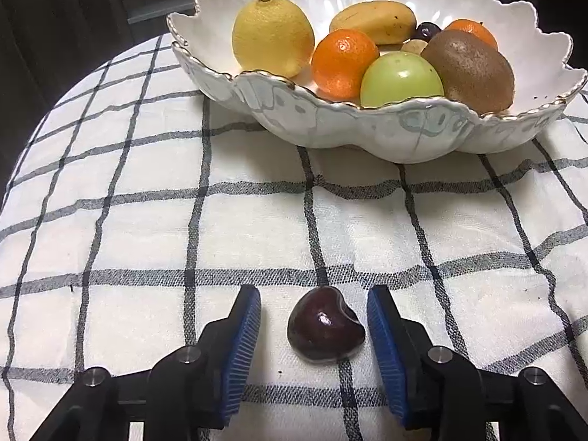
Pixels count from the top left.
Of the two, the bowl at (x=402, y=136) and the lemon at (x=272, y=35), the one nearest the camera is the bowl.
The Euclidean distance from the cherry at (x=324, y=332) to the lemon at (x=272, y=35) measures 6.6 inches.
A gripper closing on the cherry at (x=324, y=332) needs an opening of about 1.0 inches.
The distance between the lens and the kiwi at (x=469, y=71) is 6.5 inches.
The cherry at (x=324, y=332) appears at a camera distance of 4.3 inches.
